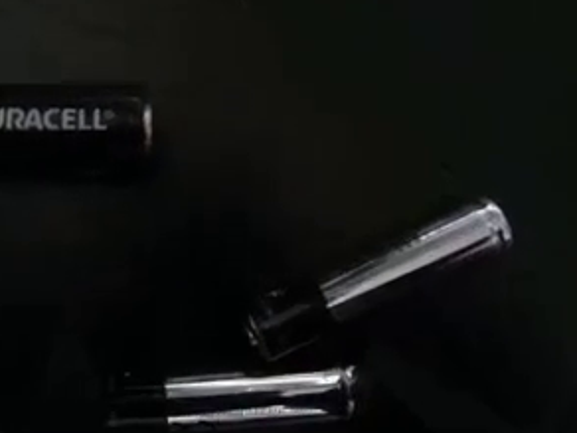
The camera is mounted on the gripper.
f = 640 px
Give the depth of the surface at (x=506, y=196) relative to the camera. (in centimetres) Tell me briefly.
Around 11.3 centimeters.
Give the depth of the surface at (x=257, y=398) relative to the camera. (in centimetres) Tell me briefly.
Around 10.4 centimeters.
Give the depth of the surface at (x=342, y=307) relative to the camera. (in centimetres) Tell me briefly.
Around 10.3 centimeters.
Give the depth of the surface at (x=360, y=153) relative to the camera. (in centimetres) Tell me briefly.
Around 10.9 centimeters.
Give the depth of the surface at (x=461, y=432) relative to the camera. (in centimetres) Tell me briefly.
Around 7.8 centimeters.
Give the depth of the surface at (x=498, y=32) relative to the camera. (in centimetres) Tell me briefly.
Around 11.2 centimeters.
Tell me the distance between the camera and the surface at (x=406, y=40). (in centimetres) Answer in a sentence.
The camera is 11.0 centimeters from the surface at (x=406, y=40).
What's the 3D distance the surface at (x=406, y=40) to the surface at (x=342, y=307)? (in centimetres) Answer in a sentence.
They're about 4.4 centimeters apart.
